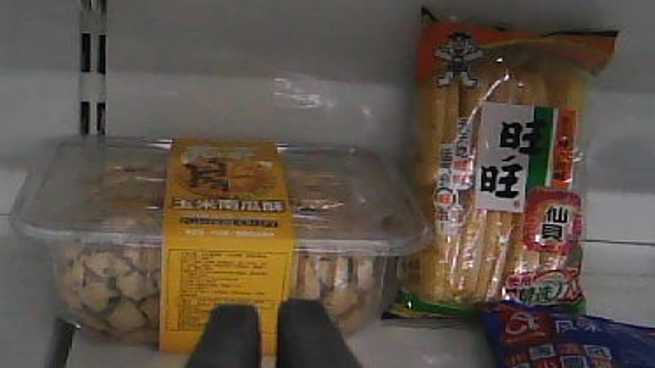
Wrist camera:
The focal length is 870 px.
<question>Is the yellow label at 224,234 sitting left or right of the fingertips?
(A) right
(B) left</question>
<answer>(B)</answer>
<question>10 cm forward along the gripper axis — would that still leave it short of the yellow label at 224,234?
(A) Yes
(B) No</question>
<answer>(A)</answer>
